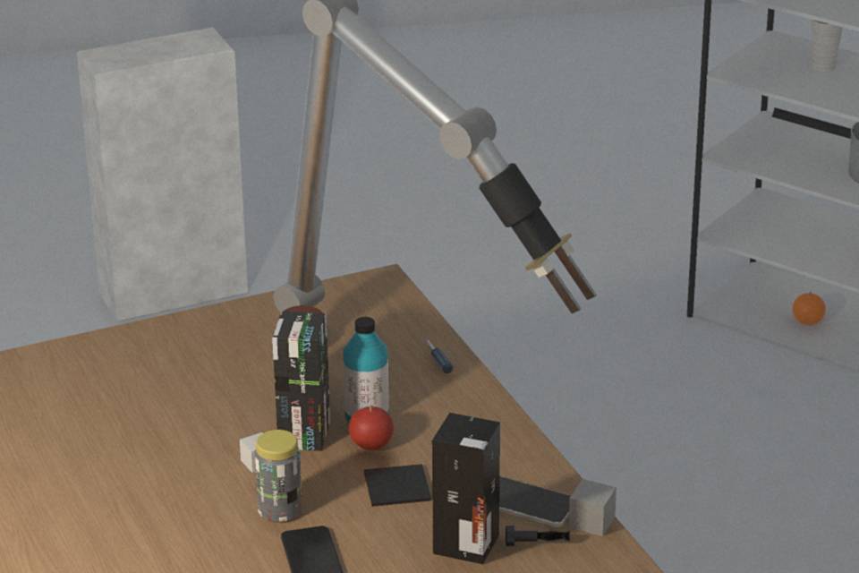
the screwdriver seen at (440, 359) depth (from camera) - 3.6 metres
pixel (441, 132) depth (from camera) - 3.2 metres
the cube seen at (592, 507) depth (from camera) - 3.2 metres
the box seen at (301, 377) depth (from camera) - 3.3 metres
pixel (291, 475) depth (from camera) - 3.2 metres
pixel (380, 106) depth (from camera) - 6.0 metres
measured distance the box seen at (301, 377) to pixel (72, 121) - 2.8 metres
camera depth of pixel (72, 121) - 6.0 metres
